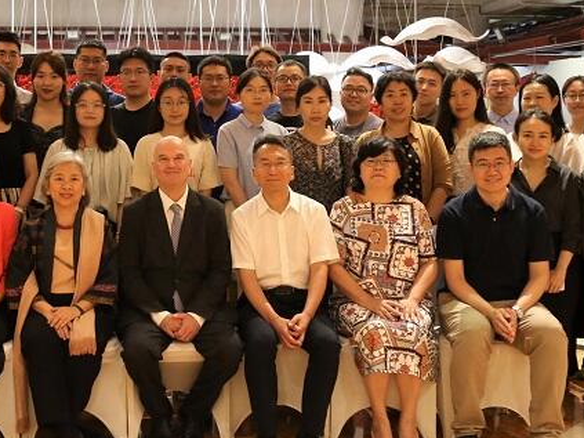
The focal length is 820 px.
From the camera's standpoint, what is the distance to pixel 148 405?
130 inches

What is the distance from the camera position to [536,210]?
146 inches

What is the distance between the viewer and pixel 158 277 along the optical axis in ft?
11.2

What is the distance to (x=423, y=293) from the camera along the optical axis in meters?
3.58

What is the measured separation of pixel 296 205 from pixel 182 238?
50cm

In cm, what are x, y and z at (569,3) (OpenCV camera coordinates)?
(464, -370, 1498)

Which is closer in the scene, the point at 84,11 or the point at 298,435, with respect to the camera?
the point at 298,435

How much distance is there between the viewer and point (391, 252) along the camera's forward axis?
3.59 meters

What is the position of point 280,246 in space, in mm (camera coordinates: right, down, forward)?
(-54, 116, 3524)

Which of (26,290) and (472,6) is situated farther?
(472,6)

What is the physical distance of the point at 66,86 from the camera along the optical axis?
13.0 ft

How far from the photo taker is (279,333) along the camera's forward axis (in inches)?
134

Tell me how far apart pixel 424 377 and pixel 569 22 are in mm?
11466

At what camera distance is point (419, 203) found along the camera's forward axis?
3.64m

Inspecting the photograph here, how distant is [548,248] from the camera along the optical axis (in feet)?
12.2

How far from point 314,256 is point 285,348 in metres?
0.40

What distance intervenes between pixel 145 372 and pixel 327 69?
598cm

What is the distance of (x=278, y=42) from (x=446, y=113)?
344 inches

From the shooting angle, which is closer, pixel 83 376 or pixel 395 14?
pixel 83 376

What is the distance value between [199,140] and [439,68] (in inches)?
62.8

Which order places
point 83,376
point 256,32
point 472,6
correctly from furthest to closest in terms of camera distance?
point 472,6 > point 256,32 > point 83,376

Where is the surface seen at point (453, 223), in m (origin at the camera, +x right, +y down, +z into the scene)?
(0.67, 0.01, 3.68)

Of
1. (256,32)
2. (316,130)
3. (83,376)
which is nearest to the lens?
(83,376)
